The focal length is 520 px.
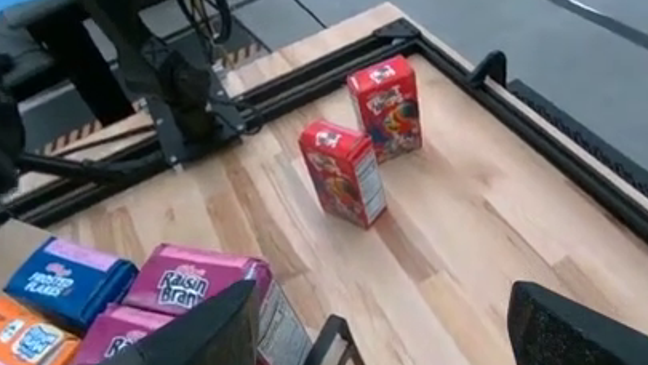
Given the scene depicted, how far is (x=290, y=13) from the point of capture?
2870 mm

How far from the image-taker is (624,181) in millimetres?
553

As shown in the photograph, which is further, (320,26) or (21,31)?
(320,26)

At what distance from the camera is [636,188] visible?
549mm

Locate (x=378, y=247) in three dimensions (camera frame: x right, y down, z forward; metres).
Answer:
(0.063, 0.075, 0.596)

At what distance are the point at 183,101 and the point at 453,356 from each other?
1.614 ft

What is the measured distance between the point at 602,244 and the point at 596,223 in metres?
0.028

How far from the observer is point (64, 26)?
0.980 metres

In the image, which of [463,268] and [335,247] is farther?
[335,247]

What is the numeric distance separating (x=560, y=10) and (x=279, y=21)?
138.8 centimetres

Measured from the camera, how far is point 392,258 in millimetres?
580

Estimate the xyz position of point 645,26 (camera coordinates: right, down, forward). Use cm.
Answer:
(129.4, -62.7, 207.7)

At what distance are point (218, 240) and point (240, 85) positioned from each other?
32.9 cm

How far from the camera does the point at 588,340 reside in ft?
0.248

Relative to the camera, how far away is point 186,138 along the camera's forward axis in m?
0.786

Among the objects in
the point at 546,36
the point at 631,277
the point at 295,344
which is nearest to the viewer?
the point at 295,344

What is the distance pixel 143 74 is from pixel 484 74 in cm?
45.9

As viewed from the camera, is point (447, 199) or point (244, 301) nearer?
point (244, 301)

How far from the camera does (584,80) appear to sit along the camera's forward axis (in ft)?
6.362

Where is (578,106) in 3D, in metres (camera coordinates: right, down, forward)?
(0.915, -0.272, 1.854)

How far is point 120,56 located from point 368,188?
367mm

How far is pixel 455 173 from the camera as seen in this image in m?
0.646

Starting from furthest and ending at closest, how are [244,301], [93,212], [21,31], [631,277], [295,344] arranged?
[21,31]
[93,212]
[631,277]
[295,344]
[244,301]
